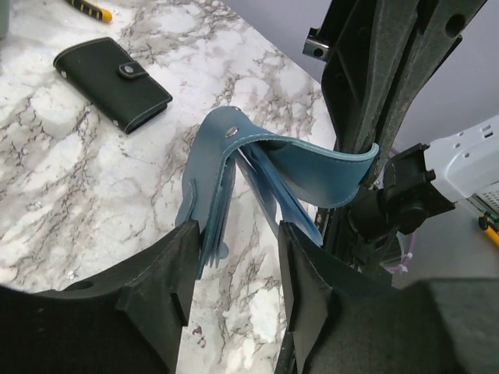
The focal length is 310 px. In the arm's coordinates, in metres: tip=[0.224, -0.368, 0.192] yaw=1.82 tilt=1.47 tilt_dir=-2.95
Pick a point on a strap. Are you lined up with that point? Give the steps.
Strap: at (286, 171)
Spot straight below the gripper: (150, 303)
Offset right in the picture ≈ 0.012 m
Offset up in the picture ≈ 0.022 m
Picture right, in the arm's axes = (cos(yaw), sin(yaw)) = (cos(1.82), sin(1.82)) = (-0.247, 0.969)
Picture up, in the arm's axes = (-sin(yaw), cos(yaw)) = (-0.969, -0.247)
Move = offset right × picture right + offset up × picture up = 0.012 × (-0.247, 0.969) + 0.022 × (-0.969, -0.247) = (-0.024, 0.006) m
Target = tip + move = (0.224, -0.368) + (-0.024, 0.006) = (0.200, -0.362) m
Length of the move = √((-0.024)² + 0.006²) = 0.025 m
Lined up (within 0.02 m)? 0.025 ≥ 0.02, so no
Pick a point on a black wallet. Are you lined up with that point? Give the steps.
Black wallet: at (97, 66)
Spot straight below the gripper: (150, 303)
Offset right in the picture ≈ -0.108 m
Offset up in the picture ≈ 0.228 m
Picture right, in the arm's axes = (cos(yaw), sin(yaw)) = (cos(1.82), sin(1.82)) = (-0.247, 0.969)
Picture up, in the arm's axes = (-sin(yaw), cos(yaw)) = (-0.969, -0.247)
Move = offset right × picture right + offset up × picture up = -0.108 × (-0.247, 0.969) + 0.228 × (-0.969, -0.247) = (-0.194, -0.161) m
Target = tip + move = (0.224, -0.368) + (-0.194, -0.161) = (0.030, -0.529) m
Length of the move = √((-0.194)² + (-0.161)²) = 0.252 m
Lined up (within 0.02 m)? 0.252 ≥ 0.02, so no
